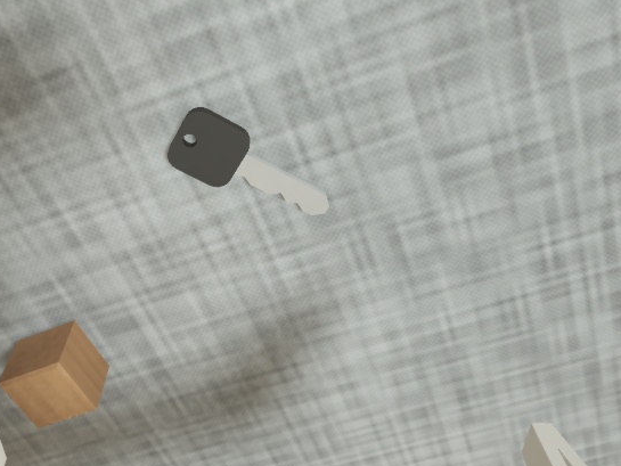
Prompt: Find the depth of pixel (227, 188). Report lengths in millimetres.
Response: 196 millimetres

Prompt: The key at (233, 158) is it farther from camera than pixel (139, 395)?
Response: no

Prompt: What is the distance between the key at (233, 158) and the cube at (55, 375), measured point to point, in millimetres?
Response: 87 millimetres

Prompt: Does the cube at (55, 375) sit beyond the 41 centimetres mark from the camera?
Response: no

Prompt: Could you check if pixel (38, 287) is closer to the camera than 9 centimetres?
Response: no

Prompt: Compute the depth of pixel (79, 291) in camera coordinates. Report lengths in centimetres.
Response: 21.3 centimetres

